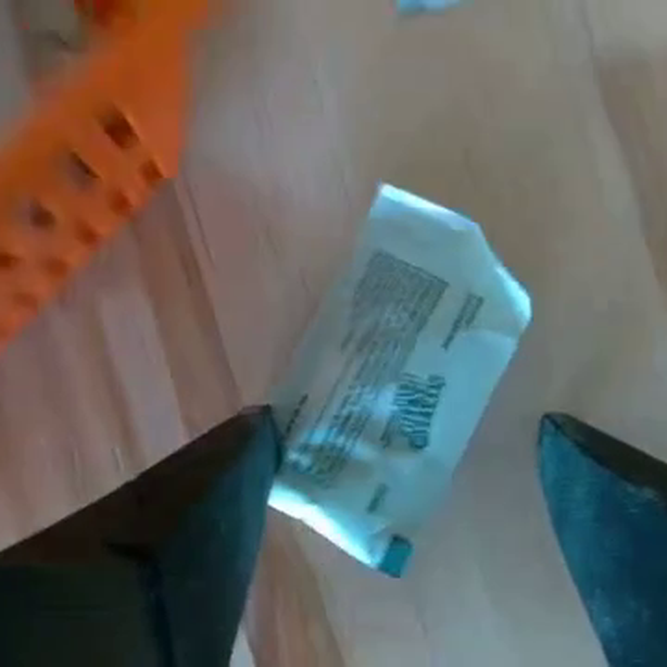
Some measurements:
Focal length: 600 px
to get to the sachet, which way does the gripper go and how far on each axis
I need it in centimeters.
0.5 cm to the left, 1.7 cm up, 0.6 cm back
